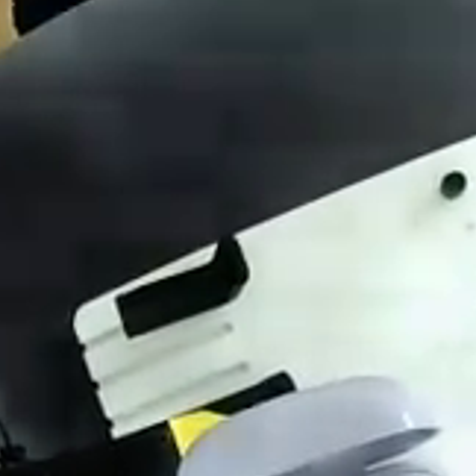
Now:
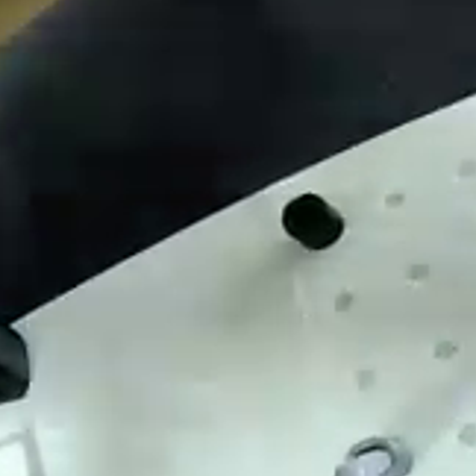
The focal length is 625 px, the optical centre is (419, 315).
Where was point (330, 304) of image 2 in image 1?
[465, 237]
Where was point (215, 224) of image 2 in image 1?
[382, 183]
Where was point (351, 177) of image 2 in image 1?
[466, 160]
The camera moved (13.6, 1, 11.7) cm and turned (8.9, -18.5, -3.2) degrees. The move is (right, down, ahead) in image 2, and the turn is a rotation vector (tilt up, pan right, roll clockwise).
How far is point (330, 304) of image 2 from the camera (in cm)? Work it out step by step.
Match in image 1: (465, 237)
Lens distortion: small
Without the rotation = (465, 237) rotated by (-8.9, 18.5, 3.2) degrees = (682, 342)
Shift in x = 682 - 330 = 352 px
Pixels from centre = 682 - 419 = 263 px
Depth = (focal length × move right - pixels from centre × move ahead) / shift = (625 × 13.6 - 263 × 11.7) / 352 = (8500 - 3077.1) / 352 = 5422.9 / 352 = 15.4 cm
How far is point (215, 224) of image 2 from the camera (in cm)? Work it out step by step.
Match in image 1: (382, 183)
Lens distortion: too large to triangulate
Depth by eye ≈ 16.7 cm
